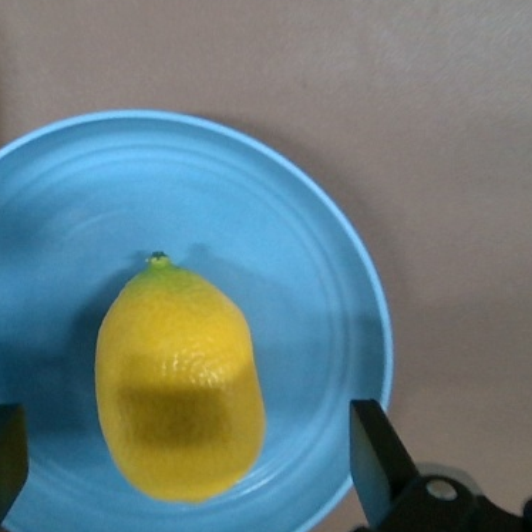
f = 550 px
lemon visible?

yes

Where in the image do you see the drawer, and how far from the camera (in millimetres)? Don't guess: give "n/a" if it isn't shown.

n/a

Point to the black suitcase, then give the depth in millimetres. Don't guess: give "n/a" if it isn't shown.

n/a

